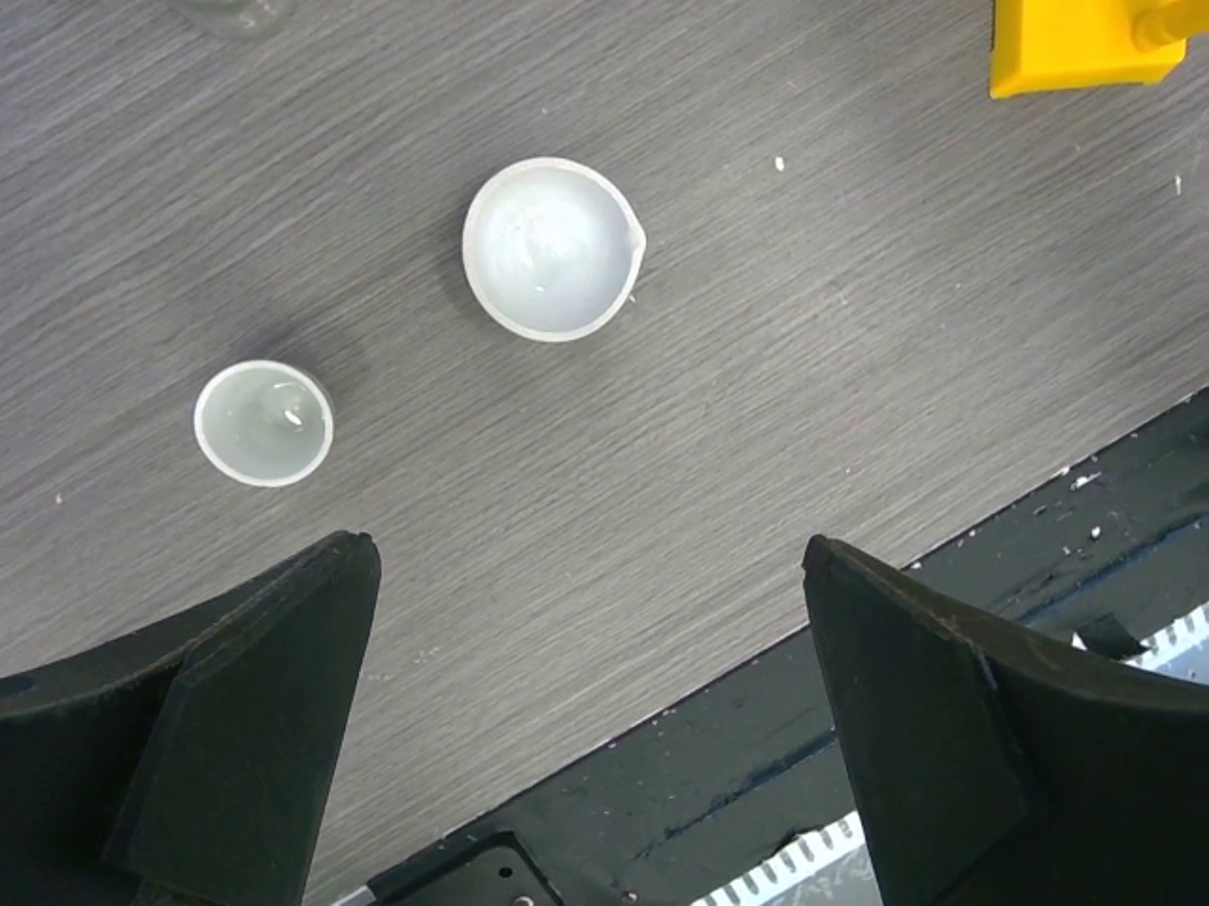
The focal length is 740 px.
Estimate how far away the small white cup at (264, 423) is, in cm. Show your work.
Physical size: about 4.4 cm
Opposite edges: (264, 361), (264, 486)
Size in pixels = 486 - 361 = 125 px
Depth = focal length * physical size / size in pixels = 740 * 4.4 / 125 = 26.0 cm
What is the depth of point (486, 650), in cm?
32.7
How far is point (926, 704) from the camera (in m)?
0.095
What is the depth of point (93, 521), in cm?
28.9
